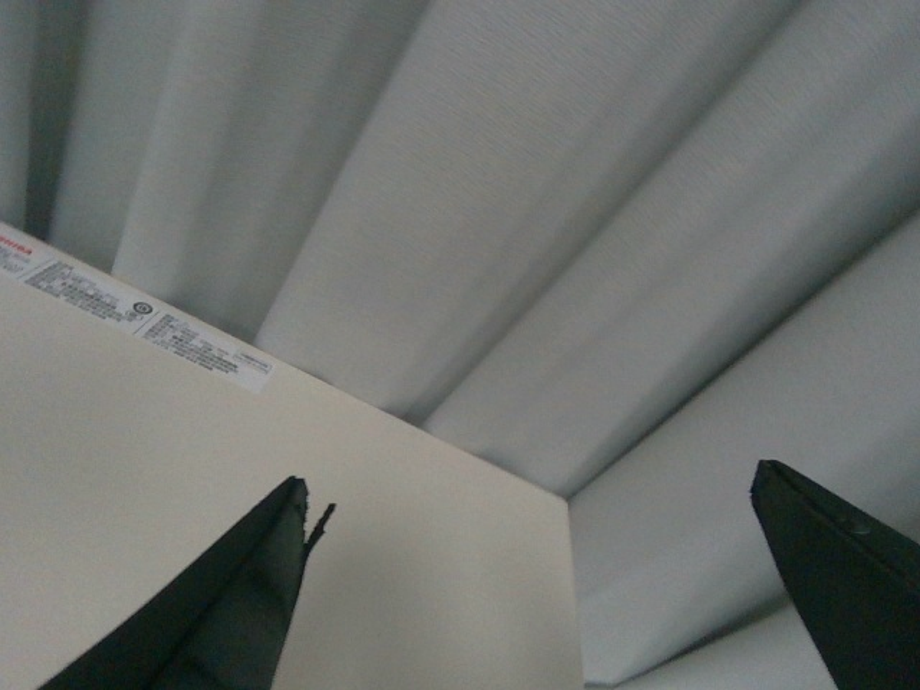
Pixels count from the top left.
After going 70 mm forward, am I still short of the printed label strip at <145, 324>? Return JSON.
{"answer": true}
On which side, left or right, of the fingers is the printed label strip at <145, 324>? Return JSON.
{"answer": "left"}
